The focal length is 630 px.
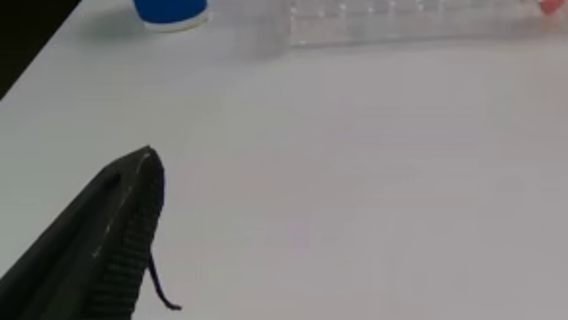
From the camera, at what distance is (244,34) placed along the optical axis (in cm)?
52.7

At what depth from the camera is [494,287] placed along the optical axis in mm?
282

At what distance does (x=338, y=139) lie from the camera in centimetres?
39.3

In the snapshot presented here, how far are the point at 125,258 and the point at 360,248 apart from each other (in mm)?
221

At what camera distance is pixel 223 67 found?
1.591 feet

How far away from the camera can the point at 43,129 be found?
0.446 m

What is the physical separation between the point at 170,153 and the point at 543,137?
0.752 feet

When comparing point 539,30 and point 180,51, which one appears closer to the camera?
point 539,30

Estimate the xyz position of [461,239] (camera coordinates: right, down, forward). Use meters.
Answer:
(0.090, 0.040, 0.309)

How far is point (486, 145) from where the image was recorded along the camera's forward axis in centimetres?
36.8

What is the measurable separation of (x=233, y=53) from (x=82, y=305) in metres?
0.426

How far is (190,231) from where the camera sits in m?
0.343

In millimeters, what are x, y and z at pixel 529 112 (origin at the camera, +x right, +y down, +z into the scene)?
(157, -31, 390)

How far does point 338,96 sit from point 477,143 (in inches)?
4.10

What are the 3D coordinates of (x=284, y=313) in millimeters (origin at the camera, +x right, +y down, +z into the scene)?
(0, 70, 288)

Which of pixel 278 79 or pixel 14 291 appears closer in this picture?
pixel 14 291

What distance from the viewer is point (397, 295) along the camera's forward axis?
0.940 feet

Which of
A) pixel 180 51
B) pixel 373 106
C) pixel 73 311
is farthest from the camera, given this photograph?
pixel 180 51

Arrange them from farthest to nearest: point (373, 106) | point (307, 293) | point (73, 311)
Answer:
point (373, 106) → point (307, 293) → point (73, 311)

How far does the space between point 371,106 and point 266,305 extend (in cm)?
17.5

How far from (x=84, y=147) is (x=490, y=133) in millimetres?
258

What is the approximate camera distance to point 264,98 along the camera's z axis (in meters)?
0.443

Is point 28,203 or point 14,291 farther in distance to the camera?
point 28,203
